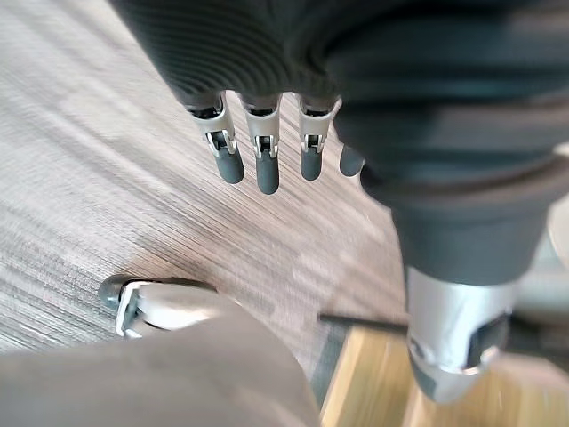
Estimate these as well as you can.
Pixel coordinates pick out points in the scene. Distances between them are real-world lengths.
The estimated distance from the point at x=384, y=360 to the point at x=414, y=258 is 50.4 centimeters.
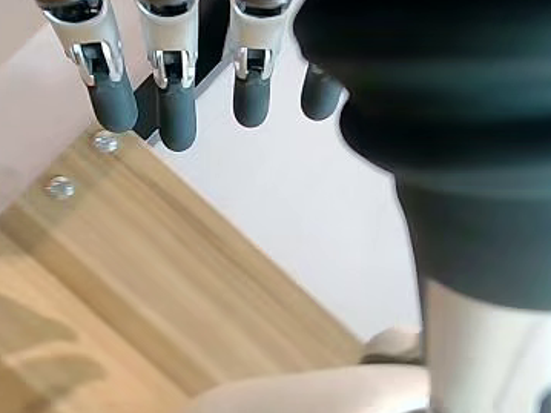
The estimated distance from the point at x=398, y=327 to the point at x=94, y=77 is 19.4 centimeters.
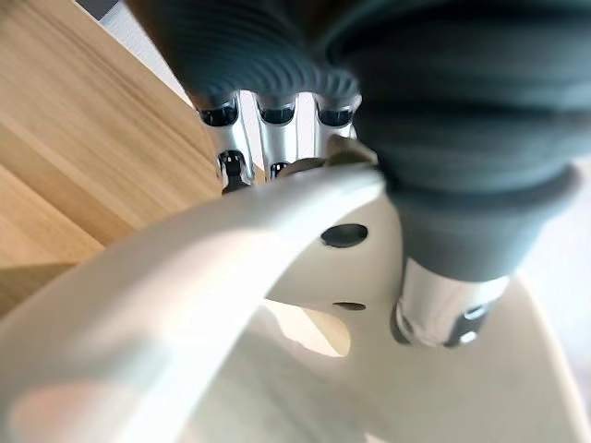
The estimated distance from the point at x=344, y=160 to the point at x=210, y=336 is 5.4 centimeters.
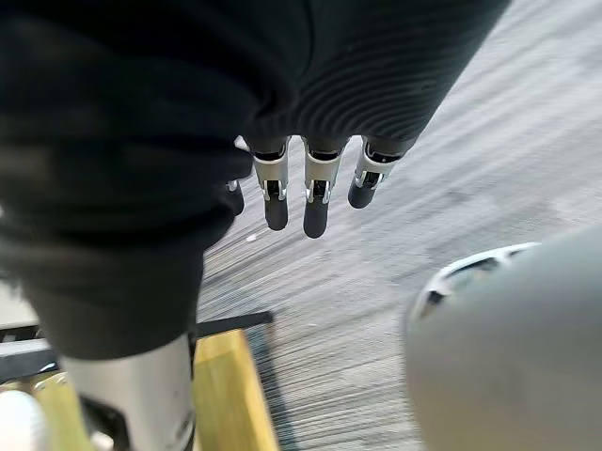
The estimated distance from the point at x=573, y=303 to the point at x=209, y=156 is 15.1 centimeters.
